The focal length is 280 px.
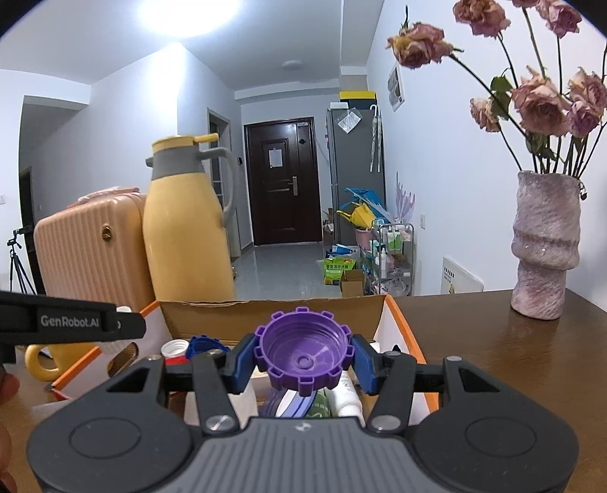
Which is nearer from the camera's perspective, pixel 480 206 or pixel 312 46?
pixel 480 206

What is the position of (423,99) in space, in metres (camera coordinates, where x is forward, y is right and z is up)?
(1.305, 0.691, 1.013)

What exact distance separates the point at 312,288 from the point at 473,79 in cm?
230.4

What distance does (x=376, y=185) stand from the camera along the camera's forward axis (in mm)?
2764

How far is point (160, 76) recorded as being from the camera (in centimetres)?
209.7

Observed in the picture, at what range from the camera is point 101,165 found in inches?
94.28

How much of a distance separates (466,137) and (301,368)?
1.221 m

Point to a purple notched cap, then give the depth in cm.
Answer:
[304,351], 14.4 cm

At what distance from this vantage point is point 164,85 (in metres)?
2.133

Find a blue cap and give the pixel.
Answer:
[203,344]

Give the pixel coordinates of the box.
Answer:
(273,313)

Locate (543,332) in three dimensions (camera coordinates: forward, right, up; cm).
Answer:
(31.7, 37.3, -9.1)

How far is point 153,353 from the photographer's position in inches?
13.58

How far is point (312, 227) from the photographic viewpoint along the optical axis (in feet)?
15.190

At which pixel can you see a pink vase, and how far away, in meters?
[544, 243], 0.314 meters

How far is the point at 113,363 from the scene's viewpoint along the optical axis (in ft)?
0.892

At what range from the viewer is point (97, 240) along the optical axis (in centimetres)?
38.2

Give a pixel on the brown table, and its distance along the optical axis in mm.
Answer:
[512,360], 277 mm

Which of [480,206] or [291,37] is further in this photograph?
[291,37]

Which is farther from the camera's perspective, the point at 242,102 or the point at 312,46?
the point at 242,102

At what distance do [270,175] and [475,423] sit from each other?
15.619 feet

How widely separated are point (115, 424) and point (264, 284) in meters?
3.017
